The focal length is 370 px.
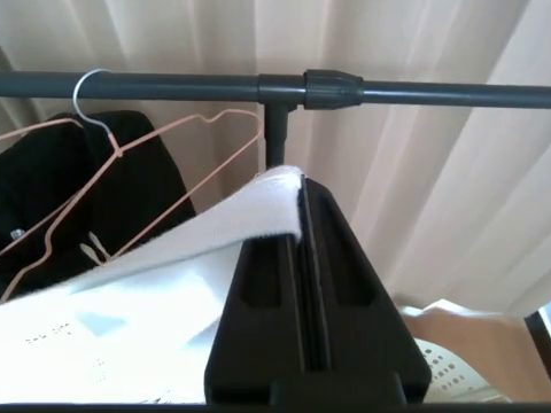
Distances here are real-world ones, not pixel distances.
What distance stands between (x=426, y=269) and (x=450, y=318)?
497 millimetres

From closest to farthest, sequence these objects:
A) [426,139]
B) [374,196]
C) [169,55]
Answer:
[169,55] → [426,139] → [374,196]

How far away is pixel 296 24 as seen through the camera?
0.55 meters

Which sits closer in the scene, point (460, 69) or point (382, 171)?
point (460, 69)

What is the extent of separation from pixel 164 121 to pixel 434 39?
1.510 feet

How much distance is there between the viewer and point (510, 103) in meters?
0.34

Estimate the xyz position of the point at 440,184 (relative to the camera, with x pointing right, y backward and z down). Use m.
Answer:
(0.356, -0.823, -0.049)

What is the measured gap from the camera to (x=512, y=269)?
1.15 meters

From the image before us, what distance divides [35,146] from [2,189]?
6.7 cm

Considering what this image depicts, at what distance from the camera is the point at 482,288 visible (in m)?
1.26

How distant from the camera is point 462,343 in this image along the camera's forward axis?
1.43m

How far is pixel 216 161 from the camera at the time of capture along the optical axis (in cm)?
77.4

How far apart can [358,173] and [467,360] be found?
1020 millimetres

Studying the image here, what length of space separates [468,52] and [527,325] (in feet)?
4.30

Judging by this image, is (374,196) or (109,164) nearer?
(109,164)

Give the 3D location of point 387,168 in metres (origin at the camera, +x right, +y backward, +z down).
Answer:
(0.231, -0.786, -0.080)

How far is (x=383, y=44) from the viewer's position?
1.872 feet

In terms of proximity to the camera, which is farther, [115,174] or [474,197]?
[474,197]

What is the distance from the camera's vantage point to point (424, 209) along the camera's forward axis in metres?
0.90

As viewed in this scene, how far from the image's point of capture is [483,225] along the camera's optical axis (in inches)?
37.67

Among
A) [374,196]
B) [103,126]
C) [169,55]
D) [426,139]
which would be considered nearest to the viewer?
[103,126]

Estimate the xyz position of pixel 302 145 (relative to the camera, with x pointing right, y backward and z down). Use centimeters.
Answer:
(5.3, -74.9, -12.3)

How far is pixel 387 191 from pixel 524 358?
3.456 ft
